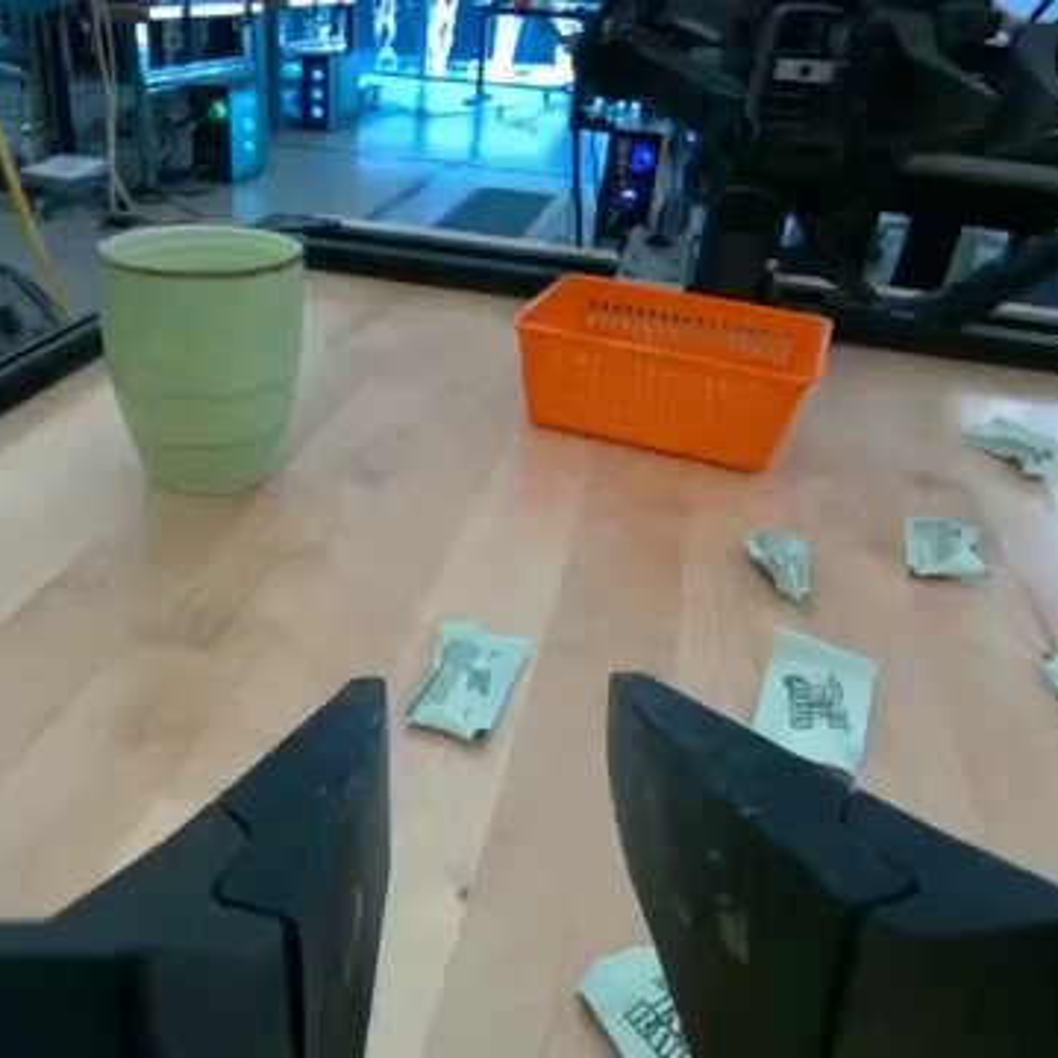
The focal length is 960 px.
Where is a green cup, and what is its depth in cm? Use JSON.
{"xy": [204, 280], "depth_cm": 36.7}
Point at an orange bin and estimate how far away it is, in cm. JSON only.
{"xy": [674, 371], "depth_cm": 45.4}
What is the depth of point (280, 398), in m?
0.417
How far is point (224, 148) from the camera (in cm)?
541.6
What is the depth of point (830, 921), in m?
0.061
